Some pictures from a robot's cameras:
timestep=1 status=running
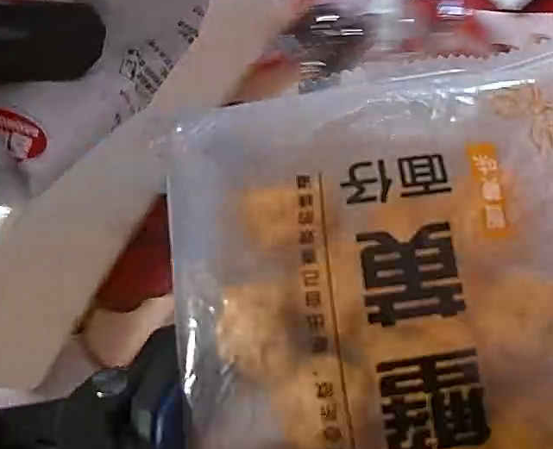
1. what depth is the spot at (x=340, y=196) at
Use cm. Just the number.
9.5
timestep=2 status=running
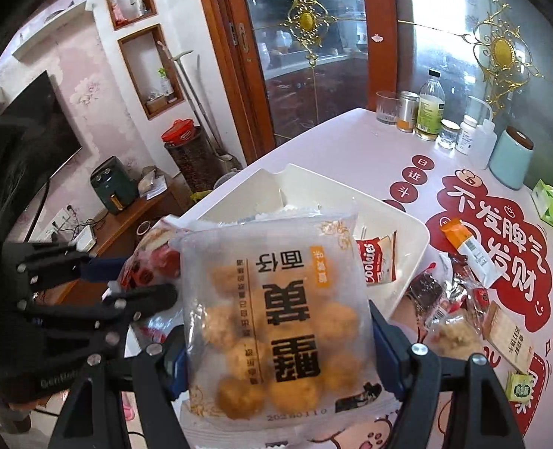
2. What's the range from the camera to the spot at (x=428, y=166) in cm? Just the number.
41.5
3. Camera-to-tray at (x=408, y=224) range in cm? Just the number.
23.1
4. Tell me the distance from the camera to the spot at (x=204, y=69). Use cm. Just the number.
107.2
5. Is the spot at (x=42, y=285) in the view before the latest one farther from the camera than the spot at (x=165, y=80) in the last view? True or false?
False.
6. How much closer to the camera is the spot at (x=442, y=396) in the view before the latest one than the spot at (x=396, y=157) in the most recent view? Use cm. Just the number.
36.8
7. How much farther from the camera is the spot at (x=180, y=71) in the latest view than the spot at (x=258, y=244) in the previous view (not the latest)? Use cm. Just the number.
88.5
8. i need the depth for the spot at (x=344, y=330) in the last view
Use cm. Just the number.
8.1
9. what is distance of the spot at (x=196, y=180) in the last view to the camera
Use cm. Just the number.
136.0
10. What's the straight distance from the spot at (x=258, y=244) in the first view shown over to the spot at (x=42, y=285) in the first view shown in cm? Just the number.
19.8
